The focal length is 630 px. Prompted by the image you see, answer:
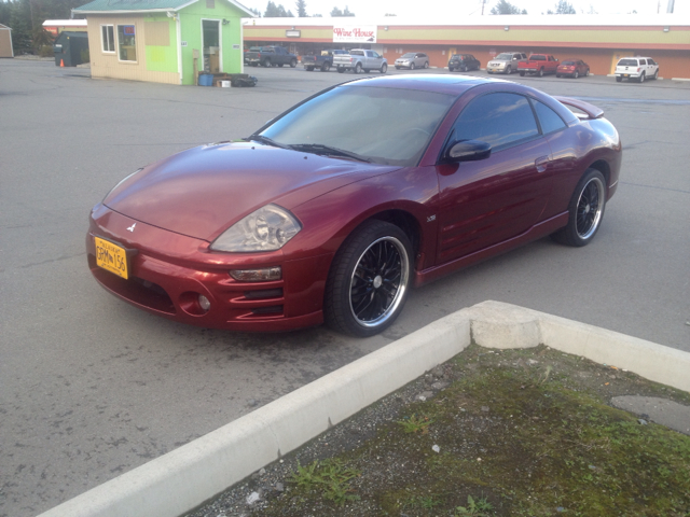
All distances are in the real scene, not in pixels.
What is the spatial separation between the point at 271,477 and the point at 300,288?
111cm

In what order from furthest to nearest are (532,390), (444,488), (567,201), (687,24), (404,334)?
(687,24) → (567,201) → (404,334) → (532,390) → (444,488)

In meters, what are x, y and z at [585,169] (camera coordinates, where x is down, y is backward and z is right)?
(-0.77, -5.47, 2.09)

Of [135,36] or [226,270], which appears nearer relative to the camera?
[226,270]

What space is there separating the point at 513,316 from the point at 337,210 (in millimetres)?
1198

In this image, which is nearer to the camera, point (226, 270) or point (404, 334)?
point (226, 270)

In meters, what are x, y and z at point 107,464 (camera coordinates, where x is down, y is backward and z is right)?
(0.82, -2.51, -0.94)

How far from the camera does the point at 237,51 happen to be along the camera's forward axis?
2792cm

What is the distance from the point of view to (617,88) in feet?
112

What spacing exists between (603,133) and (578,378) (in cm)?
330

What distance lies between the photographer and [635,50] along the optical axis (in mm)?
49969

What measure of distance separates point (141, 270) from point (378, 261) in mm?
1338

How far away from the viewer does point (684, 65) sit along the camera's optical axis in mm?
48438

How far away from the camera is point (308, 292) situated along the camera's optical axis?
3.36 m

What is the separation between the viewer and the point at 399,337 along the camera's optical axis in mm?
3820

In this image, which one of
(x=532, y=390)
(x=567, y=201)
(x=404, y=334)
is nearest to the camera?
(x=532, y=390)

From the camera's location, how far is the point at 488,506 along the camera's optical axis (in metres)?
2.28

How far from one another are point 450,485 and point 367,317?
149 centimetres

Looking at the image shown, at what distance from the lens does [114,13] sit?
87.8ft

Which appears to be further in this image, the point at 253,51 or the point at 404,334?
the point at 253,51

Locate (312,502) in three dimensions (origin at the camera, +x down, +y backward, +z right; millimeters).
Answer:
(899, -2324, -121)

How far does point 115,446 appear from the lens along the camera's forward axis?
2.63 m

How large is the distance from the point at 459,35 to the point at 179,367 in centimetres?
5775
